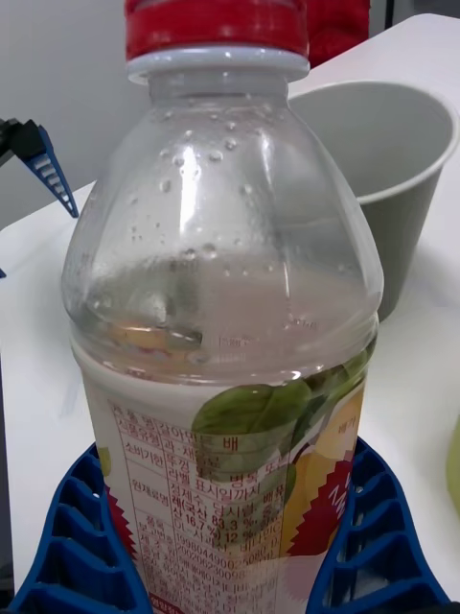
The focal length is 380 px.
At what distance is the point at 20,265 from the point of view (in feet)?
2.421

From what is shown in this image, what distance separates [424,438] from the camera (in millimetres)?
384

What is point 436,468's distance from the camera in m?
0.365

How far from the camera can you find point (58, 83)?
1.002 metres

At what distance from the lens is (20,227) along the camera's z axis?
32.30 inches

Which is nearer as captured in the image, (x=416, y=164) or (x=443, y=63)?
(x=416, y=164)

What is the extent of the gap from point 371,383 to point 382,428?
0.174ft

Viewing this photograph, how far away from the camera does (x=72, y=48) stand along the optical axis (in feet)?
3.160

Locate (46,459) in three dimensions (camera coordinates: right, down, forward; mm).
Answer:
(-226, 187, 469)

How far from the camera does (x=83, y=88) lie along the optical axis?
104.3 centimetres

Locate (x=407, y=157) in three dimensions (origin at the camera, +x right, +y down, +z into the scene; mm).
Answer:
(197, -165, 404)

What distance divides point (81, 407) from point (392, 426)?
15.17 inches

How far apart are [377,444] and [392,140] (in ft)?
1.077

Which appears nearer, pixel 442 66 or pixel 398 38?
pixel 442 66

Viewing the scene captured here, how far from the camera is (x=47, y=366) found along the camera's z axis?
1.843 ft

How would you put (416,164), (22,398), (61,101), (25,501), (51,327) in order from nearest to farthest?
(416,164)
(25,501)
(22,398)
(51,327)
(61,101)

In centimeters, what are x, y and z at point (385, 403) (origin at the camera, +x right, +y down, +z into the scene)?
(17.7, 10.4, 41.6)

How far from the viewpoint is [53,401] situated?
521mm

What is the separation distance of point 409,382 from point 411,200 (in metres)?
0.218

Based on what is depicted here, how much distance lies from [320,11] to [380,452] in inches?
45.41

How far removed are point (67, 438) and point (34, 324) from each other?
0.767ft

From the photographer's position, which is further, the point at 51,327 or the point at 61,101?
the point at 61,101

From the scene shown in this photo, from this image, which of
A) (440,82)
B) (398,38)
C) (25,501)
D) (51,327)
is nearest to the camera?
(25,501)
